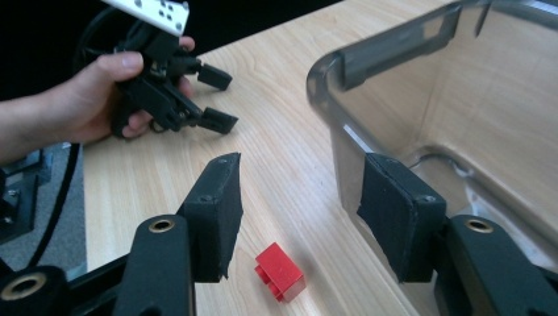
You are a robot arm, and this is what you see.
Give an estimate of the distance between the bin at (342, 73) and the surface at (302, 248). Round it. 14 centimeters
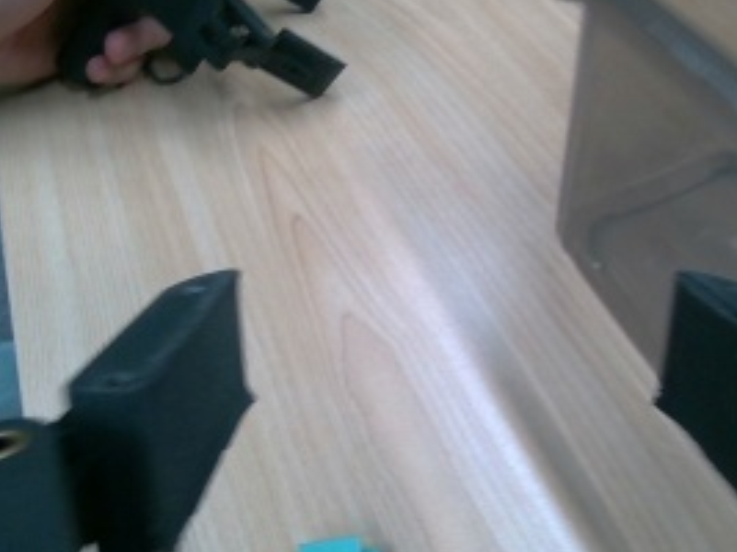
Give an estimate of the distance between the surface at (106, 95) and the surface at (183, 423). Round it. 32 centimeters
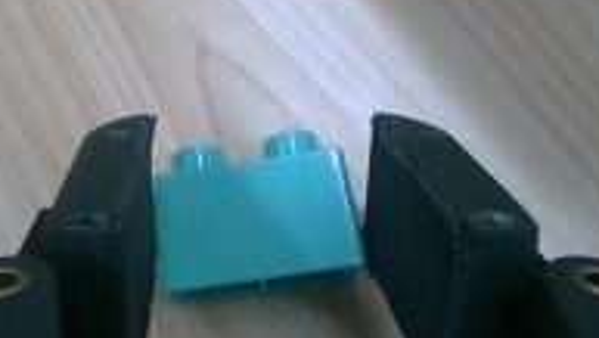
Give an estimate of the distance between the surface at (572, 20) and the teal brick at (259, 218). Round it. 8 centimeters
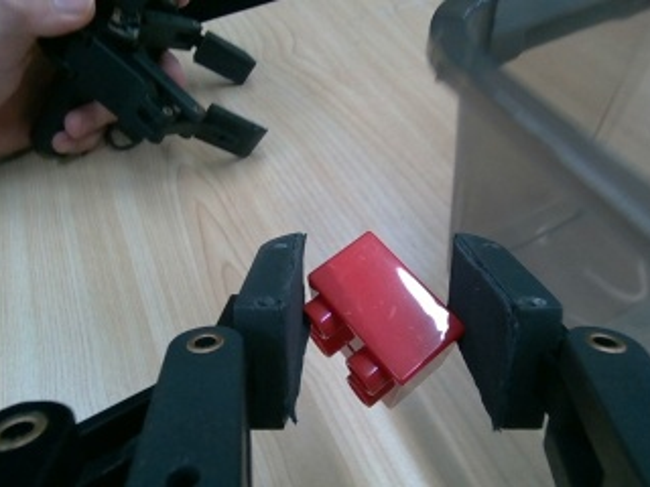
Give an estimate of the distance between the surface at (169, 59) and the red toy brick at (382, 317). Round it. 28 centimeters
